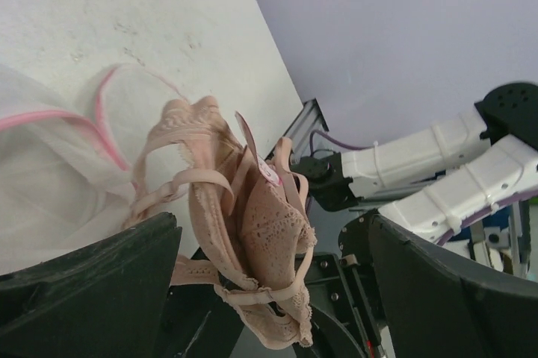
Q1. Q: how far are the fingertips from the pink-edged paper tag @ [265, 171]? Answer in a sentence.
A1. The pink-edged paper tag @ [265, 171] sits 57 mm from the gripper's fingertips.

